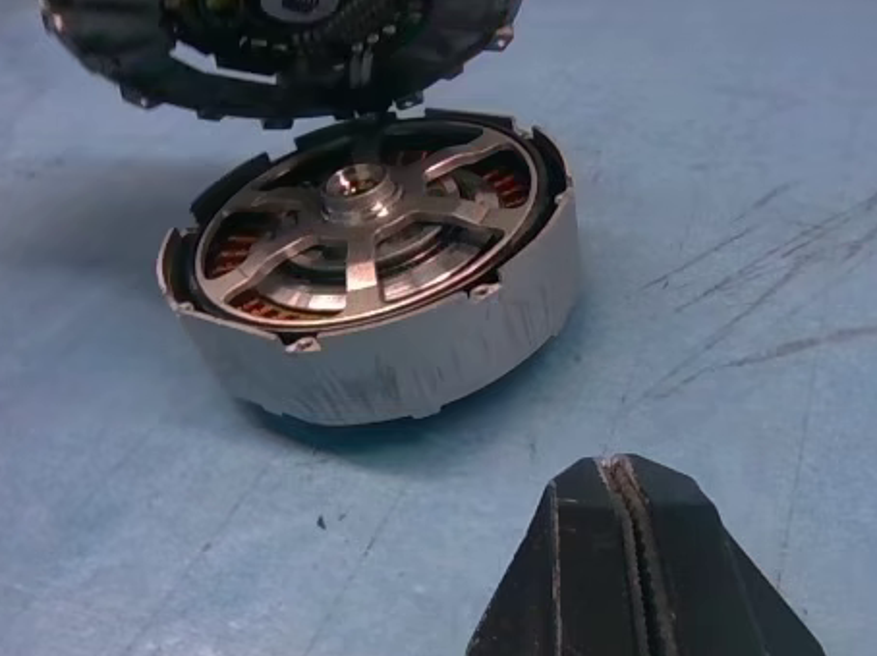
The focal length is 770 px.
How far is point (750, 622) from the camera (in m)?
0.068
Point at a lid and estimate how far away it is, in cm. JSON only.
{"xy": [279, 2], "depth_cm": 16.1}
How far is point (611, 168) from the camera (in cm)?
24.0
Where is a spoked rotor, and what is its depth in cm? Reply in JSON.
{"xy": [360, 222], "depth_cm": 17.1}
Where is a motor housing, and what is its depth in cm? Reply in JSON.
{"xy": [393, 371], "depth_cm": 15.3}
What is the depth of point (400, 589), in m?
0.143
